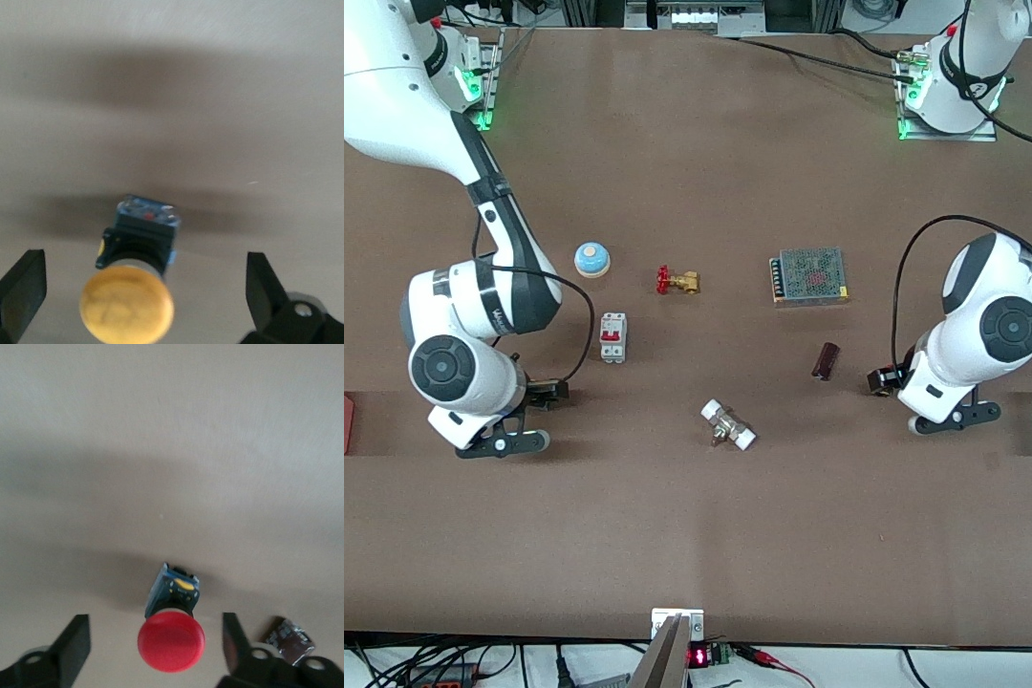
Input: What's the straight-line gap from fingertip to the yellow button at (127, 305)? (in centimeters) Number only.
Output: 2.9
